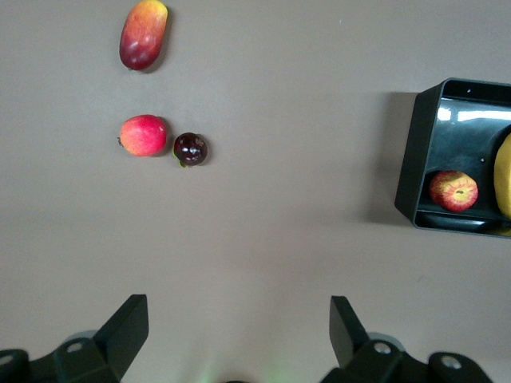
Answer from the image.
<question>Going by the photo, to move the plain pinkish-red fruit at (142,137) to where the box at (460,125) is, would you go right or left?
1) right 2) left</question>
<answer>1)</answer>
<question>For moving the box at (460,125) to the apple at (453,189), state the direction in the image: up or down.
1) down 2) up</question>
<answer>1)</answer>
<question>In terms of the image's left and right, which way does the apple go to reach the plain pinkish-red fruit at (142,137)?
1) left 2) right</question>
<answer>1)</answer>
